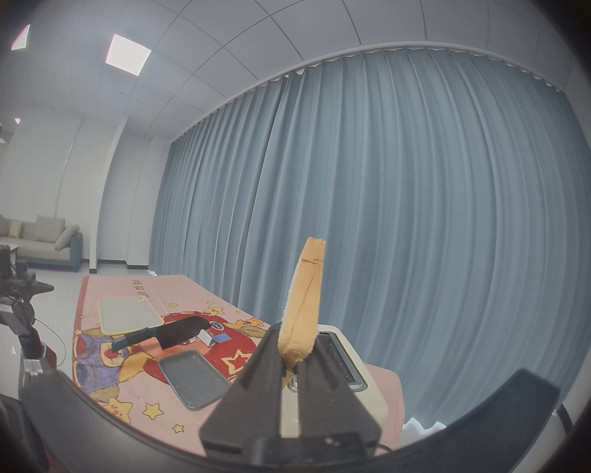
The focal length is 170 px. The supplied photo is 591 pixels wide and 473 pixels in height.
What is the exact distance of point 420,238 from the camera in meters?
0.766

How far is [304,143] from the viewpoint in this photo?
1196mm

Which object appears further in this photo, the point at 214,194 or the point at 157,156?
the point at 157,156

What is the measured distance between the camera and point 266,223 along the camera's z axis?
129.3cm

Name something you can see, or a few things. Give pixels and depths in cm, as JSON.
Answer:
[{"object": "bread", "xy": [302, 308], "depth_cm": 7.2}]

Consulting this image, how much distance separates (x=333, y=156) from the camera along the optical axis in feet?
3.424

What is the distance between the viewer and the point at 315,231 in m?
1.063

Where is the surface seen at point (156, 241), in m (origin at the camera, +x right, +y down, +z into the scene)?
(-2.718, 0.081, 2.693)

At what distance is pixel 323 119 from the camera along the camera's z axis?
43.94 inches

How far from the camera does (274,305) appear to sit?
3.889 feet

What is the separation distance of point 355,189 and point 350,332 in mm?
850

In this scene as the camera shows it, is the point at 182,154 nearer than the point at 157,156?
Yes

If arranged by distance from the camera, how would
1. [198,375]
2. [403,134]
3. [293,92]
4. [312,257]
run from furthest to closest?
[293,92]
[403,134]
[198,375]
[312,257]

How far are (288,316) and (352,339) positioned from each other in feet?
3.393

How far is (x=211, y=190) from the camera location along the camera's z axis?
5.642 feet

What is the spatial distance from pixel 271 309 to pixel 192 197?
1.762 metres

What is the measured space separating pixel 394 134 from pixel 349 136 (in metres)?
0.296

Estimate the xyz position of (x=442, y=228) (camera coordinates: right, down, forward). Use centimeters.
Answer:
(75.8, -4.6, 70.7)
